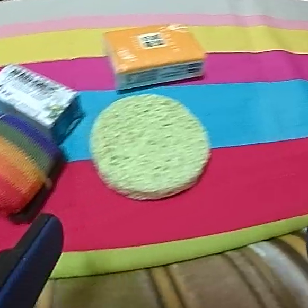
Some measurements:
estimated width of the round green sponge at pixel (149, 146) - 0.078 meters
range to the rainbow knitted pouch at pixel (0, 161) - 0.164 meters
the rainbow knitted pouch at pixel (0, 161) distance from the orange box at pixel (155, 55) - 0.136 meters
the striped tablecloth at pixel (233, 166) camera range - 0.223 meters
closer one (the round green sponge at pixel (149, 146), the orange box at pixel (155, 55)) - the round green sponge
